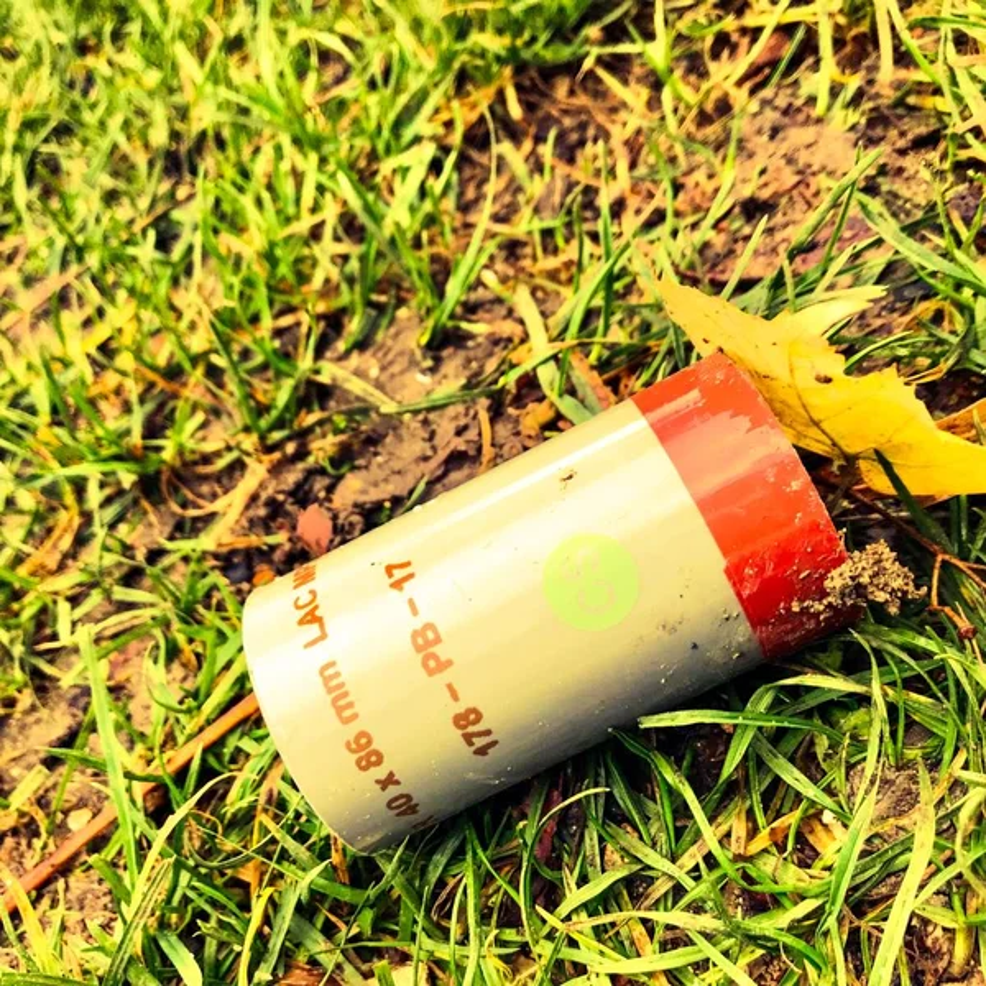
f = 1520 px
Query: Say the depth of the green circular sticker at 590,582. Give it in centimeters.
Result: 20 centimeters
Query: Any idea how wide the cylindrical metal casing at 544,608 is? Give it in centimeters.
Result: 4 centimeters
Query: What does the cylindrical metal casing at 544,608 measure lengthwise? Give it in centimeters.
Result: 8 centimeters
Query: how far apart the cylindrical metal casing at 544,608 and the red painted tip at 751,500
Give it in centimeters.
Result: 3 centimeters
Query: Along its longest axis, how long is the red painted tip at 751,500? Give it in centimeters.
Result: 4 centimeters
